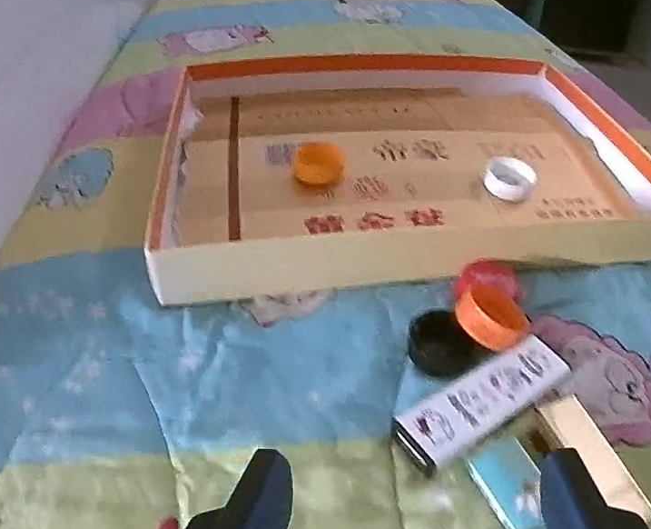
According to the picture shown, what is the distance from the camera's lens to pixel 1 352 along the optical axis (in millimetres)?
234

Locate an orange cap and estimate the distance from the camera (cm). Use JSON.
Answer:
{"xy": [320, 164], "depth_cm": 32.6}

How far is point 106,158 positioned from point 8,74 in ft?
0.308

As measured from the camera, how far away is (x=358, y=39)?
0.549 m

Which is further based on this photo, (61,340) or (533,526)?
(61,340)

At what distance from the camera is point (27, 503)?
0.177 metres

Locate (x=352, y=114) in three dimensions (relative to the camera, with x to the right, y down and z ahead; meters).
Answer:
(0.018, -0.109, 0.397)

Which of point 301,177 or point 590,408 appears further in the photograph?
point 301,177

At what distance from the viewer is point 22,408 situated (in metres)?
0.211

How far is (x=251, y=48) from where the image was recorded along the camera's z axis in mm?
527

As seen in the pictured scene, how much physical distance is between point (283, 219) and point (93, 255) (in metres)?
0.106

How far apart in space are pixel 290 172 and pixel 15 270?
170 millimetres

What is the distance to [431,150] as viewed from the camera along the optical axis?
13.88 inches

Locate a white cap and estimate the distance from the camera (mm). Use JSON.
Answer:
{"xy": [510, 179], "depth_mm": 331}

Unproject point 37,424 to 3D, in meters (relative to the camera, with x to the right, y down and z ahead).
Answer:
(-0.123, 0.062, 0.205)

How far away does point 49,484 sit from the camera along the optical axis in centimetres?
18.4

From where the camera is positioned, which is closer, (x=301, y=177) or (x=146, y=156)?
(x=301, y=177)

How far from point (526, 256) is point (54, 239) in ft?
0.848

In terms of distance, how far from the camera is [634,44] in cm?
218.3
